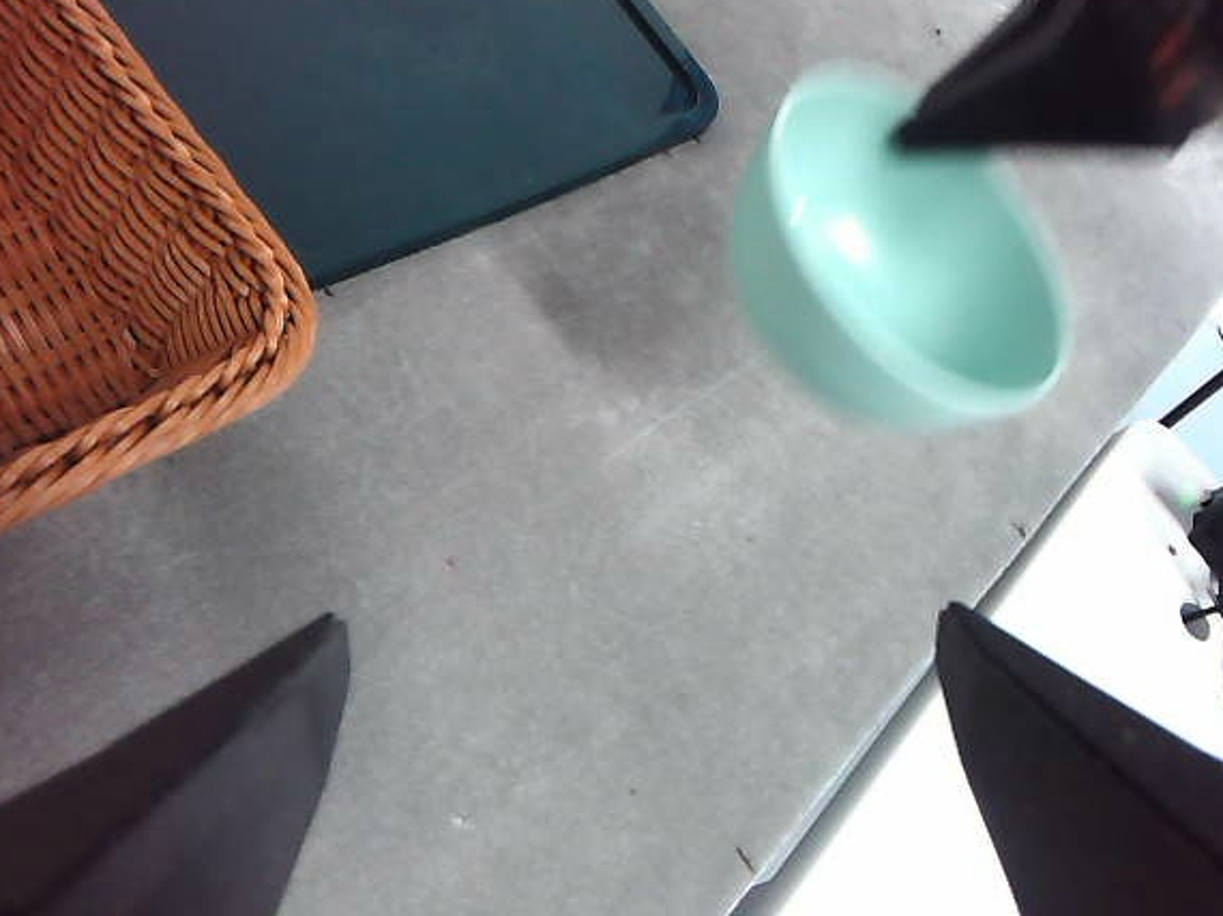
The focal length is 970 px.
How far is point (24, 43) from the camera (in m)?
0.299
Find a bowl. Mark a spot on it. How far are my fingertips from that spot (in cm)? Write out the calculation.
Where the fingertips would meet: at (654, 636), depth: about 12.3 cm
Bowl: at (895, 271), depth: about 36.6 cm
Forward = object depth - fingertip depth = 36.6 - 12.3 = 24.3 cm
Right of the fingertips: about 9.2 cm
Down from the fingertips: about -7.9 cm
Distance = sqrt(forward^2 + right^2 + down^2) = sqrt(24.3^2 + 9.2^2 + (-7.9)^2) = 27.2 cm
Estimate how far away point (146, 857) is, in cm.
8.1
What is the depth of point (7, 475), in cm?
22.7
